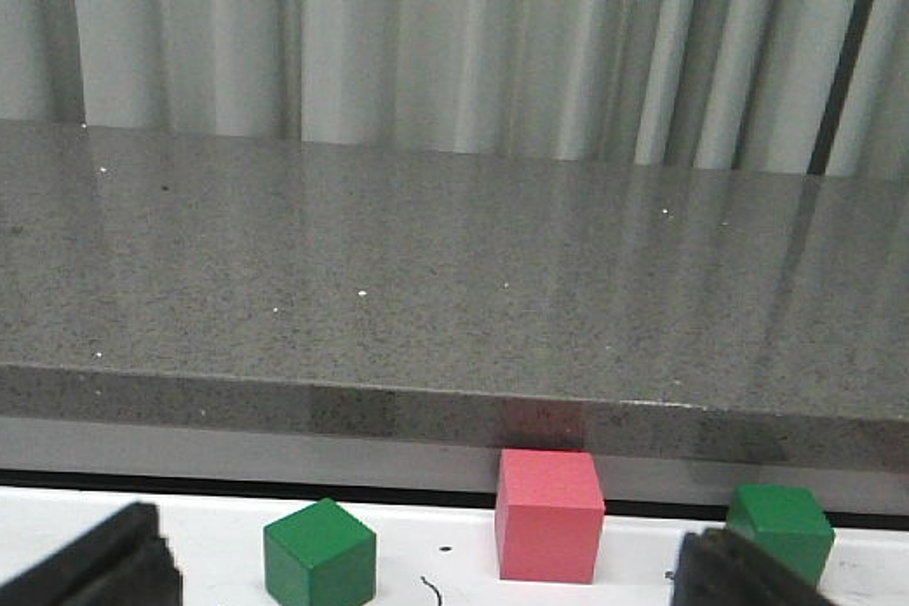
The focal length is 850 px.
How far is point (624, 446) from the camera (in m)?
0.586
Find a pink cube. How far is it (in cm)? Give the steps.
Pixel: (549, 518)
Edges: (546, 581), (552, 452)
Size in the image = √((552 - 546)² + (581 - 452)²) = 129 px
True size ≈ 8.3 cm
Distance = focal length · true size / size in the image = 850 · 8.3 / 129 = 54.7 cm
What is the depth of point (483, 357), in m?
0.610
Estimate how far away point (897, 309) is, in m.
0.741
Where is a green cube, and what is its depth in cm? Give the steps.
Pixel: (321, 552)
Edges: (268, 592), (372, 531)
Size in the image = √((372 - 268)² + (592 - 531)²) = 121 px
True size ≈ 7.6 cm
Distance = focal length · true size / size in the image = 850 · 7.6 / 121 = 53.4 cm
